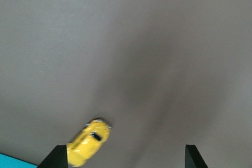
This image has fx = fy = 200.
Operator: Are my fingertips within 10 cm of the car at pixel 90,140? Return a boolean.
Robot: false
